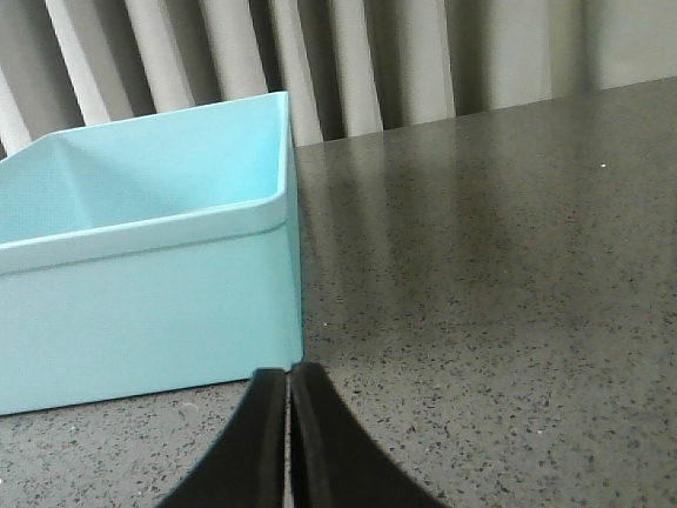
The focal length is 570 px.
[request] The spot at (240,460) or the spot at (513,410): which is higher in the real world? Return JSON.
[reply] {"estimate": "spot at (240,460)"}
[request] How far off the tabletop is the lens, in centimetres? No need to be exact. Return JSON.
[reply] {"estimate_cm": 19}
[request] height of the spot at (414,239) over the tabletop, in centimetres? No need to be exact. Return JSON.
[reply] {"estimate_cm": 0}
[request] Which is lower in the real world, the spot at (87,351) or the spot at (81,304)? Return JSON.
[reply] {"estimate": "spot at (87,351)"}
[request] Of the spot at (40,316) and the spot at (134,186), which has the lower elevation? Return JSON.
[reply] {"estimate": "spot at (134,186)"}
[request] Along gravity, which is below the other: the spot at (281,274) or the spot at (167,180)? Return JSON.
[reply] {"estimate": "spot at (167,180)"}
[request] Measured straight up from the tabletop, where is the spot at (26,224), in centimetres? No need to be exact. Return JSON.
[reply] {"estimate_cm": 5}
